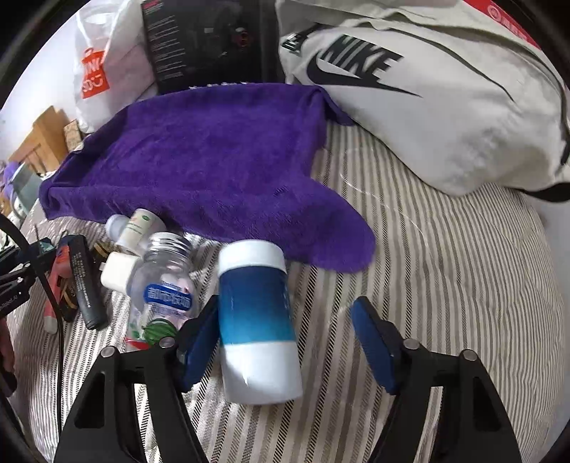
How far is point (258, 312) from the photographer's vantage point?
3.43 inches

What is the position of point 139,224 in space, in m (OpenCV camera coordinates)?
(-0.099, -0.011, 0.120)

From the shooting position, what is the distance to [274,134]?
8.11 inches

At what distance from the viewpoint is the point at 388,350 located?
0.068 m

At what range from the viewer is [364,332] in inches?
3.61

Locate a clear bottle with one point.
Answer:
(164, 285)

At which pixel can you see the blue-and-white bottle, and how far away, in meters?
(257, 321), 0.085 meters

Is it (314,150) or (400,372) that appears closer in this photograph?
(400,372)

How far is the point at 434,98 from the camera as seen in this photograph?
0.379 feet

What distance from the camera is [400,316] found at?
11.5 cm

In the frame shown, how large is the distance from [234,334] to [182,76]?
0.403 m

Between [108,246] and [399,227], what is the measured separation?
0.785 feet

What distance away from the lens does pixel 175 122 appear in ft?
0.780

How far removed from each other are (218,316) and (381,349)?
71 mm

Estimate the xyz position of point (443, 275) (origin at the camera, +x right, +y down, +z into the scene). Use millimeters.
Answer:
(111, 24, 128)

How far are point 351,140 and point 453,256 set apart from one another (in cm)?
15.4

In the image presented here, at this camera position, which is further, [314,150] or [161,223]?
[314,150]

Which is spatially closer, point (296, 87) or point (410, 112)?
point (410, 112)

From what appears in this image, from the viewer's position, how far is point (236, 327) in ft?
0.275
